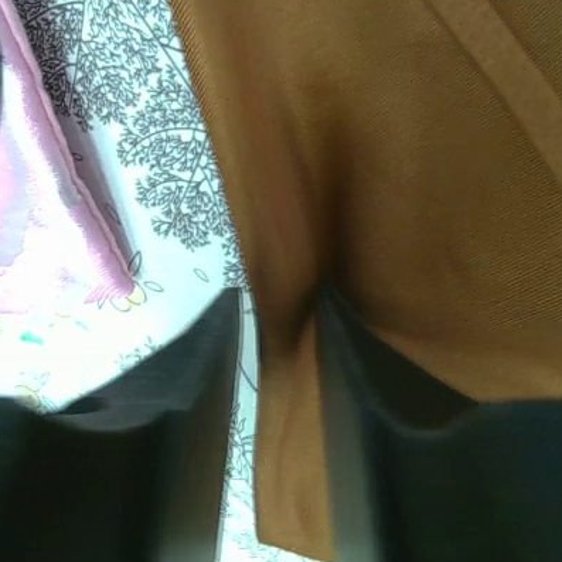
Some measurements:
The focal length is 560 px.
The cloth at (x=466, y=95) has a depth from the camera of 0.11 metres.
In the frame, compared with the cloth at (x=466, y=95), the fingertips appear lower.
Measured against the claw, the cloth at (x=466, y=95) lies right.
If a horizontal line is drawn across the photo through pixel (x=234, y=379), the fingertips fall above it.
